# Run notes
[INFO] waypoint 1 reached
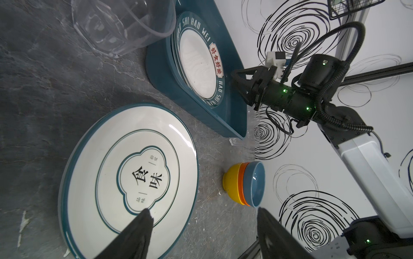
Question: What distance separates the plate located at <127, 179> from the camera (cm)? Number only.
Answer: 18.5

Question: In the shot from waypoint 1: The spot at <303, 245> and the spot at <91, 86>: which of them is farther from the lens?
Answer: spot at <303, 245>

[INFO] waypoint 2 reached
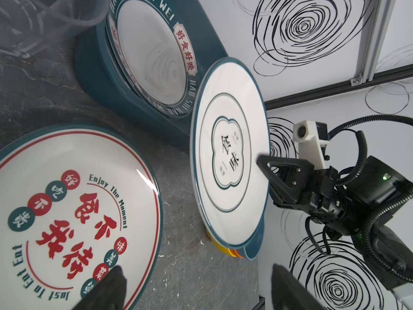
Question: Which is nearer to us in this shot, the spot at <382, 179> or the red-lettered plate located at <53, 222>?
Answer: red-lettered plate located at <53, 222>

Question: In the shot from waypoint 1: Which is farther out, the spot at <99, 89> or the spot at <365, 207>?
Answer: spot at <365, 207>

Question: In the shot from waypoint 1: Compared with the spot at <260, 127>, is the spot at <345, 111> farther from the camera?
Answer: No.

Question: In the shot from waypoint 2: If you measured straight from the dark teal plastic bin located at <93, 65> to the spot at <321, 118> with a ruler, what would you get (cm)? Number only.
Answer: 86.6

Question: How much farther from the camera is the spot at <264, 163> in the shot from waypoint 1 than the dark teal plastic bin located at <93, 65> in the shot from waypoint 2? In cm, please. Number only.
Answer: 62.1

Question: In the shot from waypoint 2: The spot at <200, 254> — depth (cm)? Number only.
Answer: 40.3

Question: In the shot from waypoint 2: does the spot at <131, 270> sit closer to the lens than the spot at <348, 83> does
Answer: Yes.

